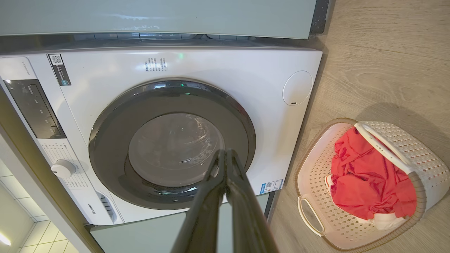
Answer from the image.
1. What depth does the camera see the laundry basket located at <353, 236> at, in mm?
about 400 mm
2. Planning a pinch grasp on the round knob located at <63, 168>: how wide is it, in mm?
about 53 mm
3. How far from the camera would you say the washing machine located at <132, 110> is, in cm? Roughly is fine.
about 41 cm
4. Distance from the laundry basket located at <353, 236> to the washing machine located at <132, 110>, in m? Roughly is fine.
about 0.61 m
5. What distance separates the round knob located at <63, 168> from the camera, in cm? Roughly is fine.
about 46 cm
